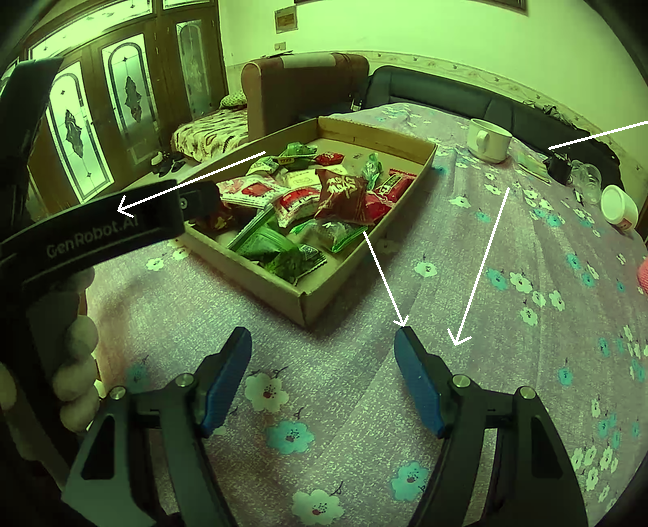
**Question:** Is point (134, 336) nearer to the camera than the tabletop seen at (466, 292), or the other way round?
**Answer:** point (134, 336)

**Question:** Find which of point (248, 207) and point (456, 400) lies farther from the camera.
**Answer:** point (248, 207)

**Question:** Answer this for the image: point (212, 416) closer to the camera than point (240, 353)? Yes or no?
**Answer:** yes

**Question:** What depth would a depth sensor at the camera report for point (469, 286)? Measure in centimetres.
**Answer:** 17.5

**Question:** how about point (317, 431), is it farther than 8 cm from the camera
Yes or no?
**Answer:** yes

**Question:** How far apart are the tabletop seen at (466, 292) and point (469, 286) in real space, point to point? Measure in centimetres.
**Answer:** 0.9

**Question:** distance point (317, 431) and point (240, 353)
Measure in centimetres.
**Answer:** 5.9

